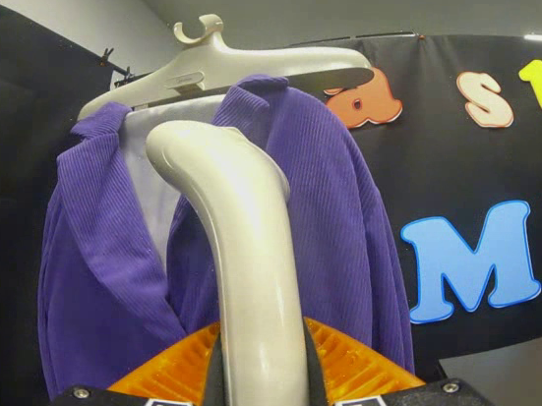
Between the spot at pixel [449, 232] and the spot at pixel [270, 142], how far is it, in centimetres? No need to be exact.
roughly 65 centimetres
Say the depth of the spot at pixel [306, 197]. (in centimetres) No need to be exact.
About 24 centimetres from the camera.
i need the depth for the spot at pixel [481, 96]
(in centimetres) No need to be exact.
Somewhere near 78 centimetres.
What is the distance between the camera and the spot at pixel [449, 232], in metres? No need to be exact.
Approximately 0.71 metres.
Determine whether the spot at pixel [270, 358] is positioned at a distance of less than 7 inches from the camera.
Yes
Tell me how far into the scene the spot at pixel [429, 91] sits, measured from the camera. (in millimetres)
Somewhere near 834 millimetres.
